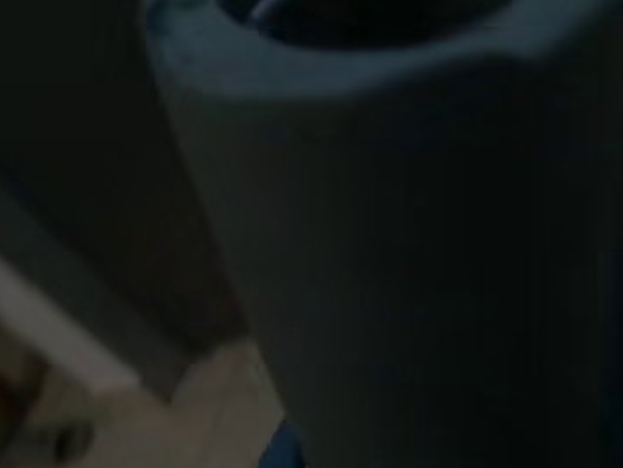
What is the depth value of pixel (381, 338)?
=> 6 centimeters
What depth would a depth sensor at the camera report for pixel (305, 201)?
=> 5 centimeters
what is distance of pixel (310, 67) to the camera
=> 5 centimeters
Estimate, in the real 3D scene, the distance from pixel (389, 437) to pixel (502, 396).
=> 1 centimeter
